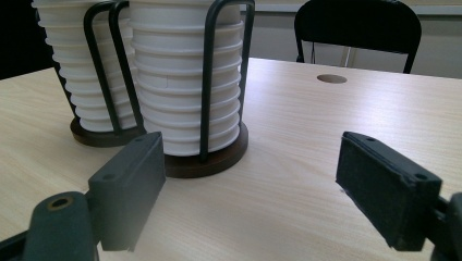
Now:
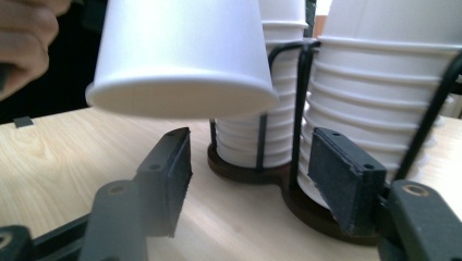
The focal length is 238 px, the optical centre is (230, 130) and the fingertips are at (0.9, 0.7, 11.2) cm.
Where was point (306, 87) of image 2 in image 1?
[124, 49]
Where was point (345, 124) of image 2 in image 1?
[161, 77]
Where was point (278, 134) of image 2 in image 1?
[121, 97]
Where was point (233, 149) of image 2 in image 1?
[89, 117]
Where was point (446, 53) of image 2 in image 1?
[207, 4]
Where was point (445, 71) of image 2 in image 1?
[205, 20]
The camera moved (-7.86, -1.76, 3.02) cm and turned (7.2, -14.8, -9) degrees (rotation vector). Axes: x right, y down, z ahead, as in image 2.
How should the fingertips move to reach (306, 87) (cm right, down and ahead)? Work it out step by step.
In image 1: (124, 49)
Lens distortion: small
Without the rotation = (124, 49) rotated by (-7.2, 14.8, 9) degrees = (204, 76)
Disparity in x = 204 - 306 = -102 px
Pixels from centre = 204 - 230 = -26 px
Depth = (focal length * move right - pixels from centre * move ahead) / disparity = (238 * (-7.86) - (-26) * 3.02) / (-102) = (-1870.68 - (-78.52)) / (-102) = -1792.16 / (-102) = 17.6 cm
Right of the camera = (x - centre x) * depth / focal length = (306 - 230) * 17.6 / 238 = 5.6 cm
Down from the camera = (y - centre y) * depth / focal length = (87 - 130) * 17.6 / 238 = -3.2 cm
From the fingertips = (right, down, depth) - fingertips = (5.6, -3.2, 17.6) - (0.9, 0.7, 11.2) = (4.7, -3.9, 6.4) cm
Between the fingers? no
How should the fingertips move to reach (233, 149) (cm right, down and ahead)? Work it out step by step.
In image 1: (89, 117)
Lens distortion: small
Without the rotation = (89, 117) rotated by (-7.2, 14.8, 9) degrees = (164, 132)
Disparity in x = 164 - 233 = -69 px
Pixels from centre = 164 - 230 = -66 px
Depth = (focal length * move right - pixels from centre * move ahead) / disparity = (238 * (-7.86) - (-66) * 3.02) / (-69) = (-1870.68 - (-199.32)) / (-69) = -1671.36 / (-69) = 24.2 cm
Right of the camera = (x - centre x) * depth / focal length = (233 - 230) * 24.2 / 238 = 0.3 cm
Down from the camera = (y - centre y) * depth / focal length = (149 - 130) * 24.2 / 238 = 1.9 cm
From the fingertips = (right, down, depth) - fingertips = (0.3, 1.9, 24.2) - (0.9, 0.7, 11.2) = (-0.6, 1.2, 13.0) cm
Between the fingers? no
